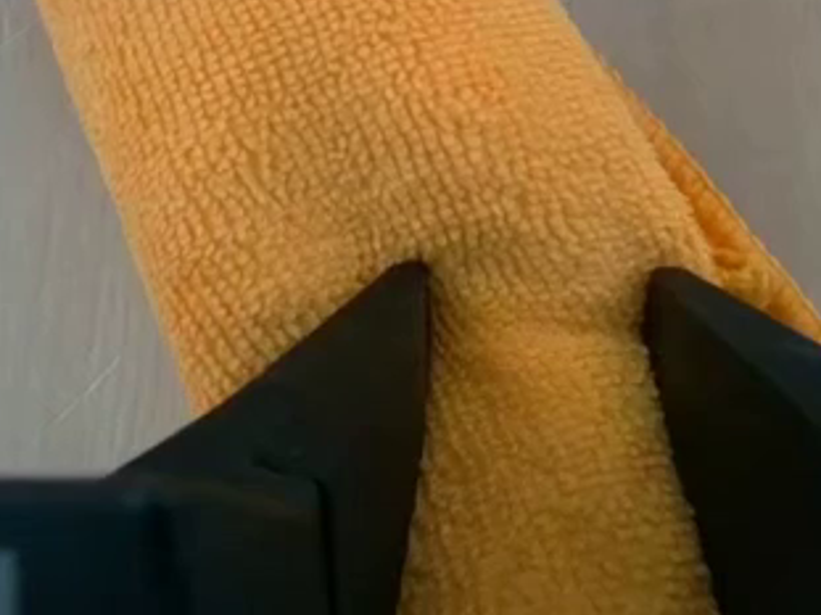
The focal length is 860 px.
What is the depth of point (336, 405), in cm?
7.0
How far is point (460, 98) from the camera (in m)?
0.12
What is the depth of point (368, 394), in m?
0.07
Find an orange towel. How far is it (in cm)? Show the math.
Pixel: (357, 112)
Opposite edges: (159, 314), (568, 24)
Size in the image = sqrt((568 - 159)^2 + (314 - 24)^2) = 501 px
True size ≈ 7.0 cm
Distance from the camera = focal length * true size / size in the image = 860 * 7.0 / 501 = 12.0 cm
